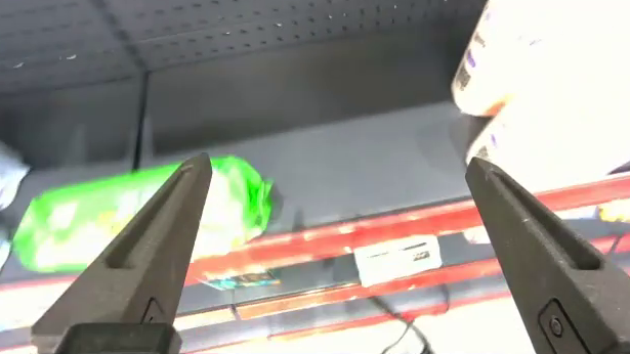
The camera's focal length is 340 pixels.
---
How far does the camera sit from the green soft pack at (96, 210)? 29.8 cm.
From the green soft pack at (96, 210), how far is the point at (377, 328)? 94.2 cm.
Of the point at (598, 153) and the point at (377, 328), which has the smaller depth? The point at (598, 153).
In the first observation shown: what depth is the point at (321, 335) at 103.7 cm.
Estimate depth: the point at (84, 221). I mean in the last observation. 29.2 cm.
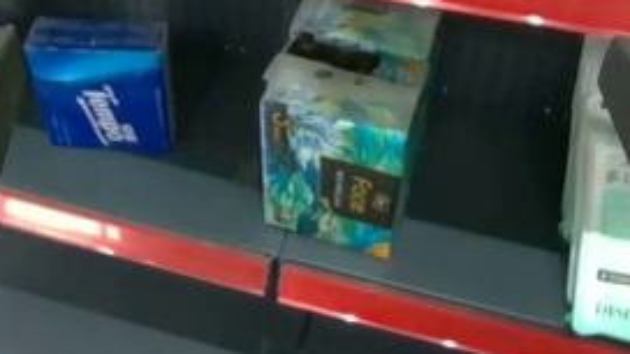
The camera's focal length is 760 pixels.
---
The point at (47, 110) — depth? 80.5 cm.
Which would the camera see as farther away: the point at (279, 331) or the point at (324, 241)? The point at (279, 331).
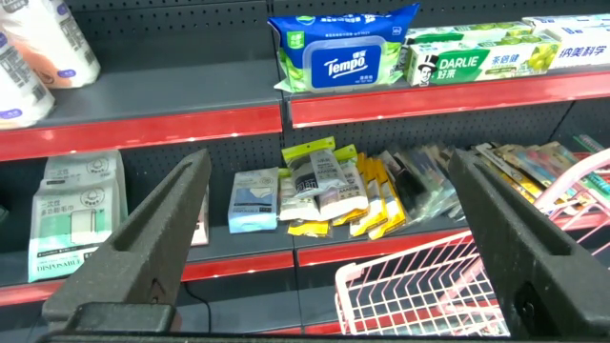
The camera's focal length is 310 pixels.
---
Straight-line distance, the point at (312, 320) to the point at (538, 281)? 102.2 cm.
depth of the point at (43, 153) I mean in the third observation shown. 45.1 cm.
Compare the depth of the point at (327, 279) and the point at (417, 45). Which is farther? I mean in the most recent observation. The point at (327, 279).
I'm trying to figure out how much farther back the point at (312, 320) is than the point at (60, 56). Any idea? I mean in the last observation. 53.9 cm.
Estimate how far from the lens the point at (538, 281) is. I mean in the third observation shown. 7.9 cm.
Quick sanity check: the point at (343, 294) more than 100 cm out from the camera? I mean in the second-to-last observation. No.
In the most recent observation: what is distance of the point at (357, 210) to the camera 75.5 cm.
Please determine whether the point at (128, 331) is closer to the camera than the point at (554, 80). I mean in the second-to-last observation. No.
